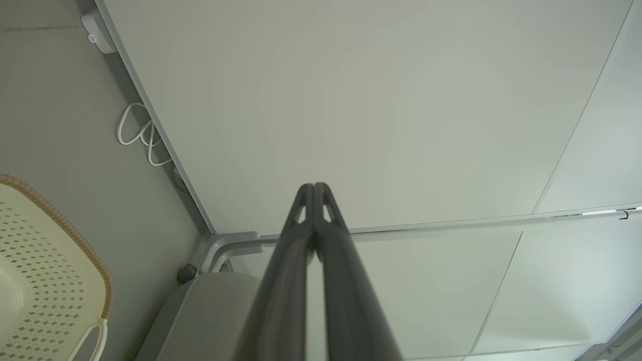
Q1. How far into the scene is the surface at (483, 288), counting from the camera (centimetres)?
A1. 105 centimetres

Q2. Depth of the surface at (590, 88) from the viewer (centimetres)?
A2. 60 centimetres

Q3. is the surface at (408, 268) behind the surface at (521, 209) depth-wise
Reply YES or NO.
A3. YES

